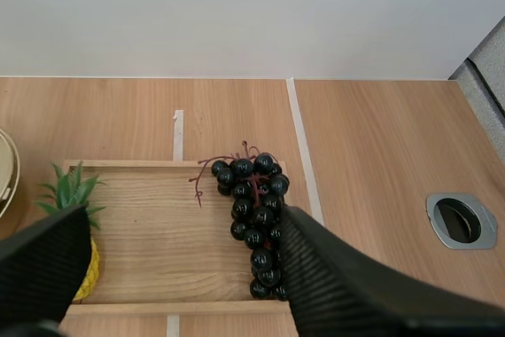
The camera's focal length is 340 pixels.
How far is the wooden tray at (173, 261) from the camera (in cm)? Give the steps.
Actual size ≈ 15.8 cm
Opposite edges: (178, 161), (178, 313)
Size in pixels = 313 − 161 = 152 px
Distance = focal length × actual size ÷ size in pixels = 340 × 15.8 ÷ 152 = 35.3 cm
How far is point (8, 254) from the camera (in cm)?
7.5
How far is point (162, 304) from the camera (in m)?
0.322
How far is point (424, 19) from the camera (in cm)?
44.0
